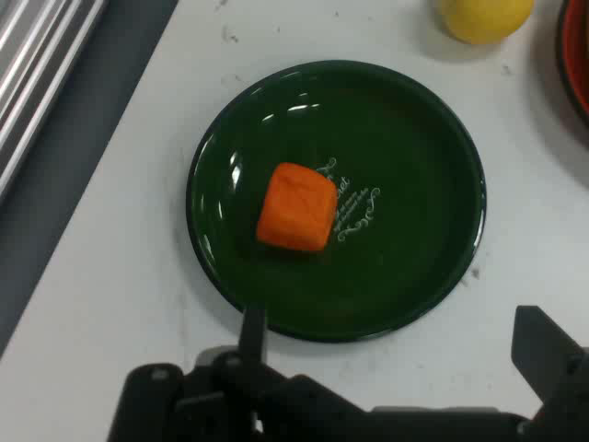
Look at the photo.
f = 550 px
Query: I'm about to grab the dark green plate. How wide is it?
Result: 9 in
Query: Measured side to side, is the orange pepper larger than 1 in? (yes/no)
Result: yes
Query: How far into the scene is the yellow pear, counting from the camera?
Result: 17 in
